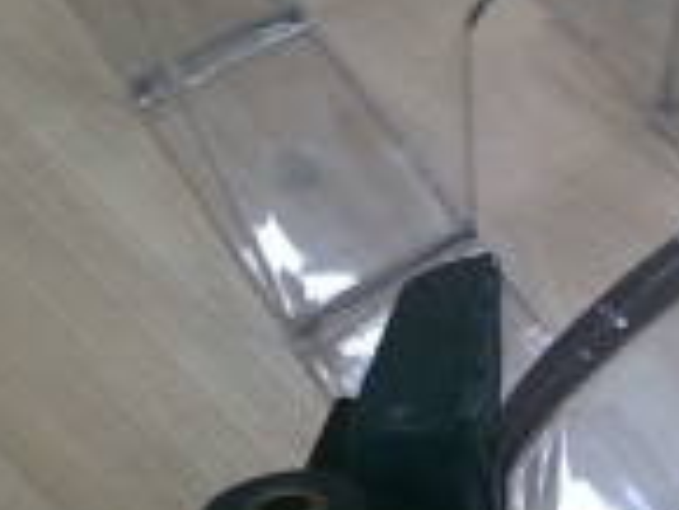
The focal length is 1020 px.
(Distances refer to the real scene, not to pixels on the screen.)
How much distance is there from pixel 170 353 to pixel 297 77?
0.076 meters

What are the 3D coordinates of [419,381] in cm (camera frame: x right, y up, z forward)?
(0.7, -1.0, 8.2)

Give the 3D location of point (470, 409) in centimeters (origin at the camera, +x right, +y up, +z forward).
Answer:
(1.0, -1.2, 7.7)

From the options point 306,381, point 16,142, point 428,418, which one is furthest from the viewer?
point 16,142

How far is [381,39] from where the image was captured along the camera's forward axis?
0.262 metres

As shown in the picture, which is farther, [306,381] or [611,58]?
[611,58]

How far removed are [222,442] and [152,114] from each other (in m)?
0.087

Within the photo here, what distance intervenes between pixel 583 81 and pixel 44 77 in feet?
0.434

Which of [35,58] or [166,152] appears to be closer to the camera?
[166,152]

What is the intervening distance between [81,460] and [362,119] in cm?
9.9

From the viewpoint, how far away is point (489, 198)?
23.5cm

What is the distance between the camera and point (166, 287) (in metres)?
0.238

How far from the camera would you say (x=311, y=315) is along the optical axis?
22.8 centimetres

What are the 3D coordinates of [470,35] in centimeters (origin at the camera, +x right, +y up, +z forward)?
(3.4, 5.6, 25.8)

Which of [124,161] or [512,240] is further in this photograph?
[124,161]

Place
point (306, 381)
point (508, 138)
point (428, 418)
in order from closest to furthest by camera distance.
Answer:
point (428, 418) < point (306, 381) < point (508, 138)

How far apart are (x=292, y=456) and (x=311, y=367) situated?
20mm

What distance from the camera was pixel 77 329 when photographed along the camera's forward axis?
0.237 meters

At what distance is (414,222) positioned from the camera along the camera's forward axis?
23.5 centimetres

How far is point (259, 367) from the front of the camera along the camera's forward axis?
22.5cm

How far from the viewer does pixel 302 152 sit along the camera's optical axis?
0.818 ft

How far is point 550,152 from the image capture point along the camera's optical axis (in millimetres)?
238

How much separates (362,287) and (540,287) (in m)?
0.039
